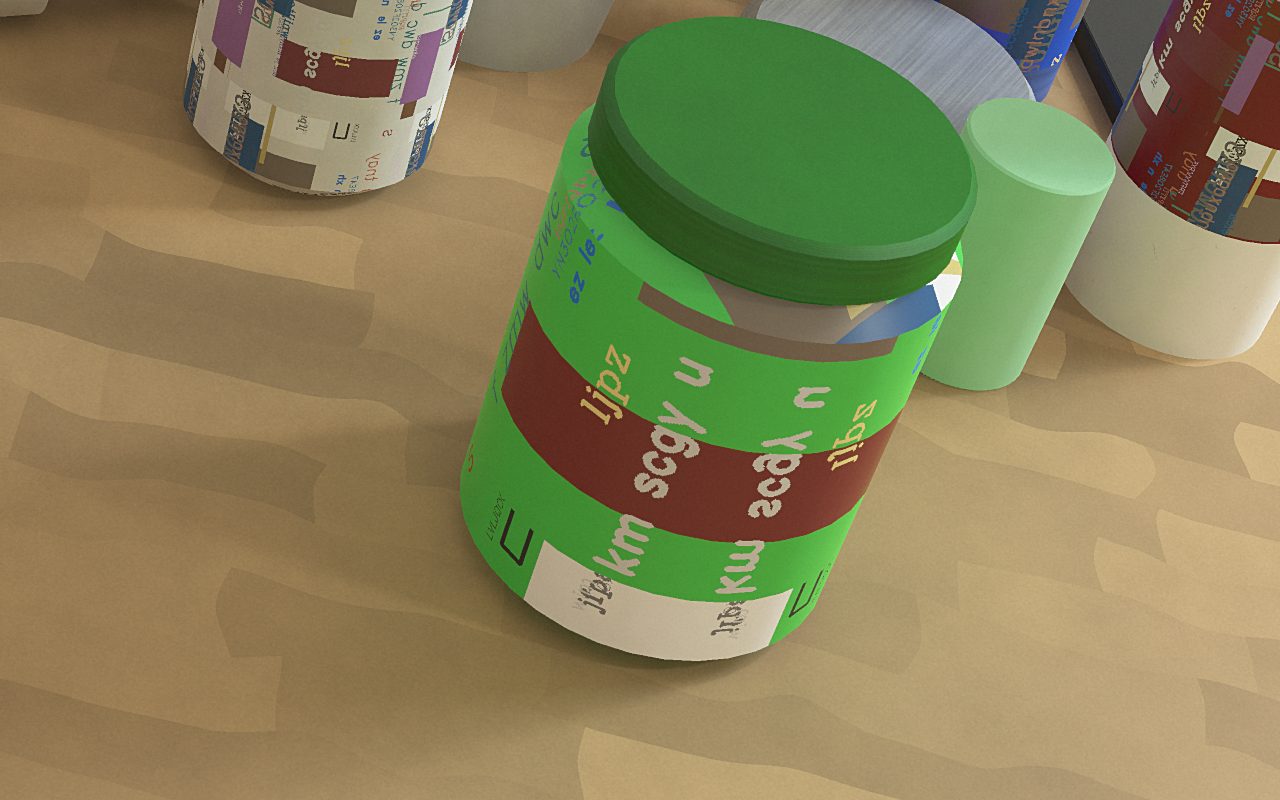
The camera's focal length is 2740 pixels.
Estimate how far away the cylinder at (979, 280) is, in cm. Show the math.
Physical span ≈ 7.3 cm
Opposite edges: (935, 379), (1058, 109)
Apparent span = sqrt((1058 - 935)^2 + (379 - 109)^2) = 297 px
Distance = focal length * physical span / apparent span = 2740 * 7.3 / 297 = 67.3 cm
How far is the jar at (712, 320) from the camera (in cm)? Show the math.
Physical span ≈ 13.5 cm
Opposite edges: (574, 631), (838, 41)
Apparent span = sqrt((838 - 574)^2 + (631 - 41)^2) = 646 px
Distance = focal length * physical span / apparent span = 2740 * 13.5 / 646 = 57.3 cm
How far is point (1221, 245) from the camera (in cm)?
70.1
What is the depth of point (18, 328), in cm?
60.9
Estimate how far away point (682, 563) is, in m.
0.560
